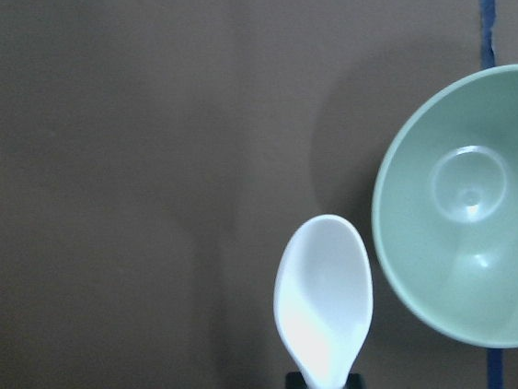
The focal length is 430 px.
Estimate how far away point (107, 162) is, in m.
0.256
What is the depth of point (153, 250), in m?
0.262
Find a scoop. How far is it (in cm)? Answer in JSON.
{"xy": [317, 317], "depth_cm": 14.9}
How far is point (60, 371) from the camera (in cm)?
27.0
